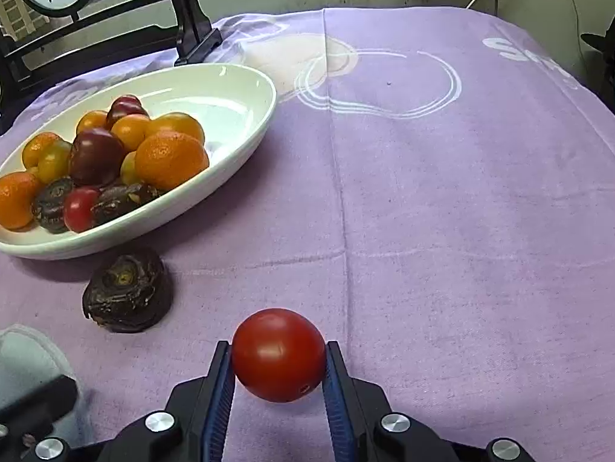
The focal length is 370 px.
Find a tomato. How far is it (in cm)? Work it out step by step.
Pixel: (278, 355)
Opposite edges: (231, 355), (325, 355)
Size in the image = 325 − 231 = 94 px
Physical size ≈ 2.8 cm
Depth = focal length × physical size ÷ size in the image = 370 × 2.8 ÷ 94 = 11.0 cm
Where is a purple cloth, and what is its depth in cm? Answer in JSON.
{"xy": [449, 205], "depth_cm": 18.8}
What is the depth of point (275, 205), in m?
0.215
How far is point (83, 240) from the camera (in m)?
0.171
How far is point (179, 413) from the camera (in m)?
0.083
